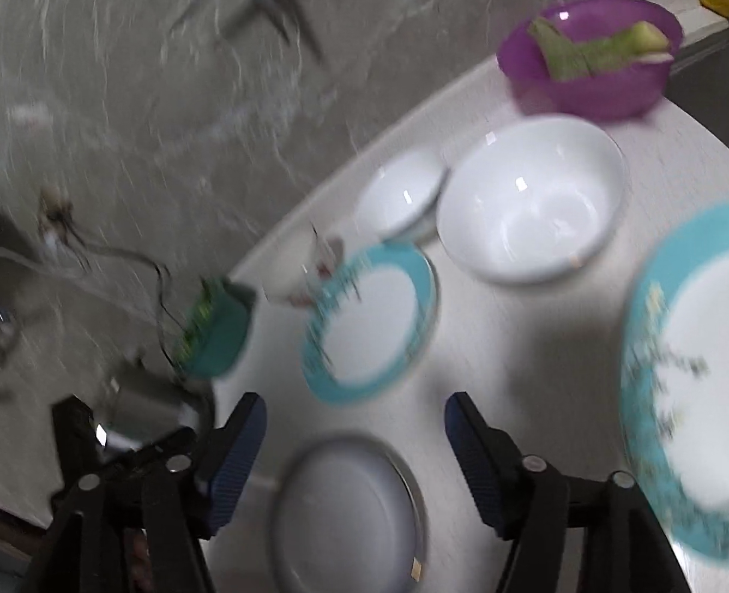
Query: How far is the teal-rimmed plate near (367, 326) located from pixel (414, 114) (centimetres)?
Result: 28.1 centimeters.
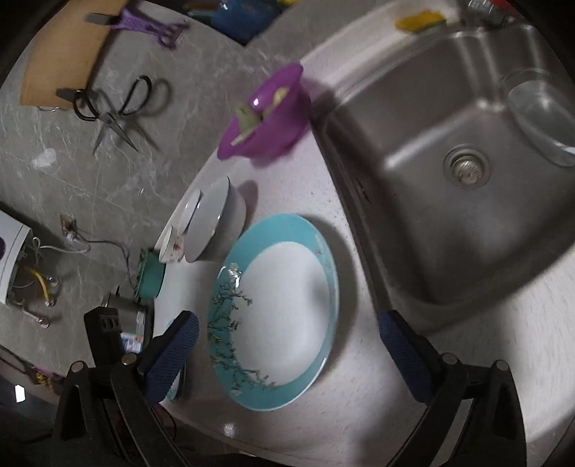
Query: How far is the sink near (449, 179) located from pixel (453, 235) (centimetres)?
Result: 12.1 centimeters.
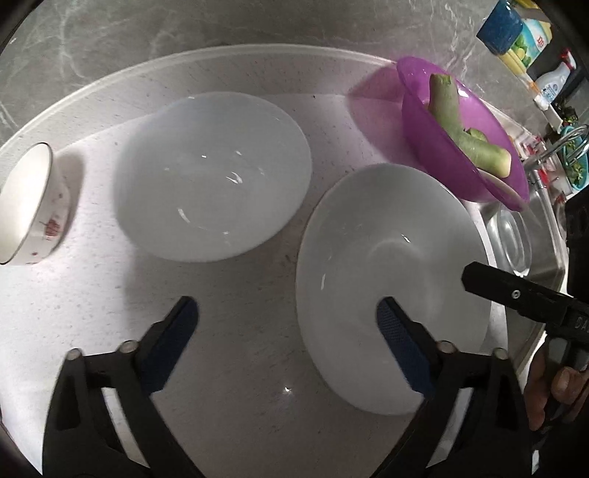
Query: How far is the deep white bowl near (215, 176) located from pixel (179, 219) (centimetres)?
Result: 4.2 centimeters.
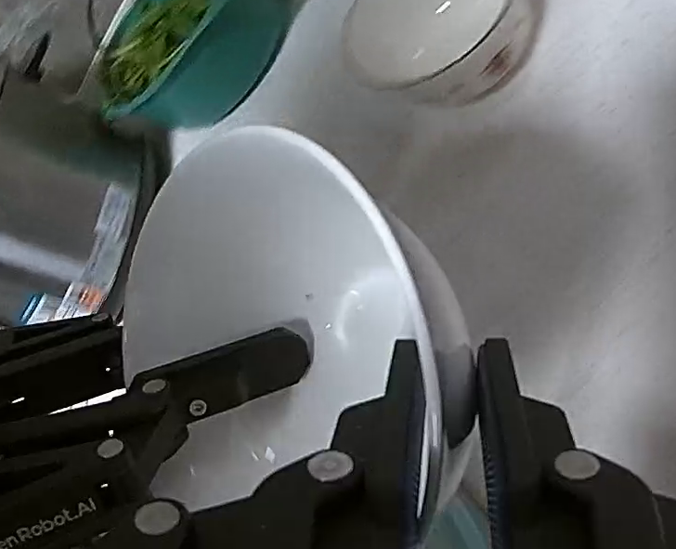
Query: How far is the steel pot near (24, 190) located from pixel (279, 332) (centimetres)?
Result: 36.2 centimeters.
